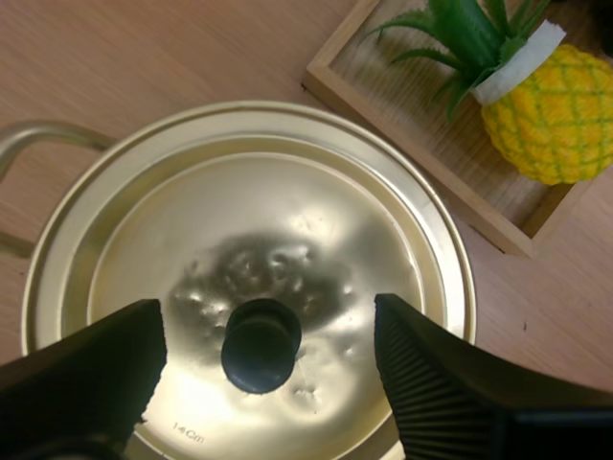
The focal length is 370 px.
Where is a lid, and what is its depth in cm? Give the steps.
Pixel: (238, 220)
Edge pixels: (28, 280), (472, 280)
Span in the image = 472 - 28 = 444 px
Real span ~ 16.3 cm
Depth = focal length * real span / span in the image = 370 * 16.3 / 444 = 13.6 cm
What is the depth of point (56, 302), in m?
0.130
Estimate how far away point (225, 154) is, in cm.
13.9
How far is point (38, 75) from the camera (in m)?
0.193
